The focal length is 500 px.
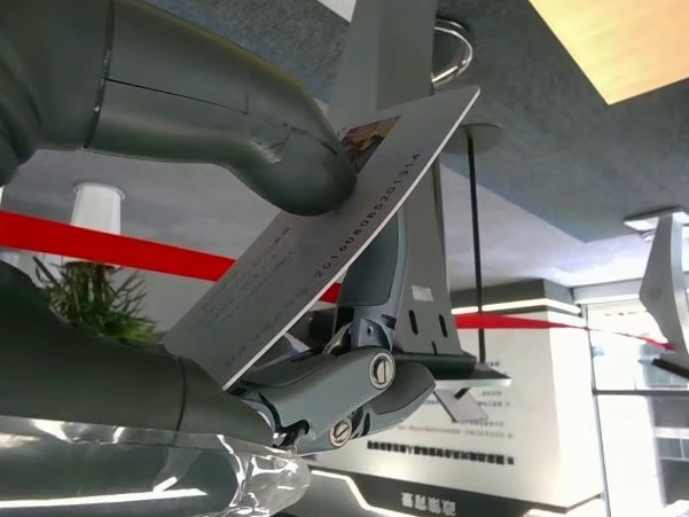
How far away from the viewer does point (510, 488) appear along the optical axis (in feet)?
16.623

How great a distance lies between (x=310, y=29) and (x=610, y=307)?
5.573 m

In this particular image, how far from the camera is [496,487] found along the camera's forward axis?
202.88 inches

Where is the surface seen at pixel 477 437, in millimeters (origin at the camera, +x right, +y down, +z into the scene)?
(1454, 1962, 5429)

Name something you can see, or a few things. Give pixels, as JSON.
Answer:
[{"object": "ID card", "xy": [326, 240]}]

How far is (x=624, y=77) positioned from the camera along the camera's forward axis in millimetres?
497

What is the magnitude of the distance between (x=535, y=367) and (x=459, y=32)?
174.47 inches

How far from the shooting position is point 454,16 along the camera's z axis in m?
1.594

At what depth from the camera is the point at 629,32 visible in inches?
17.10

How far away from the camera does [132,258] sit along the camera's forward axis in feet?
2.643

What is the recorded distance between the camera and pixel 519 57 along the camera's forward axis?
1.804 m

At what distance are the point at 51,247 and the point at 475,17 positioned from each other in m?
1.441

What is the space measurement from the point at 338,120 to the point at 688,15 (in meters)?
0.874

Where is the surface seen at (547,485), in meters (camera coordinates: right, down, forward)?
(1.997, 2.240, 4.880)

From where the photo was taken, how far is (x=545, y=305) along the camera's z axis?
551.9cm
